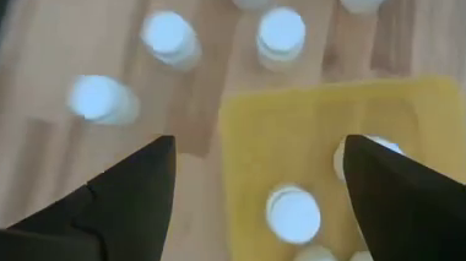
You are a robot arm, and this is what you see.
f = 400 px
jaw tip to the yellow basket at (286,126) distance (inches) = 10.4
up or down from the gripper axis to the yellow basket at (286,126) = down
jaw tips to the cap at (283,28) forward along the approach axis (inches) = 8.4
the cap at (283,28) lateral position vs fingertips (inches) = right: 1.4
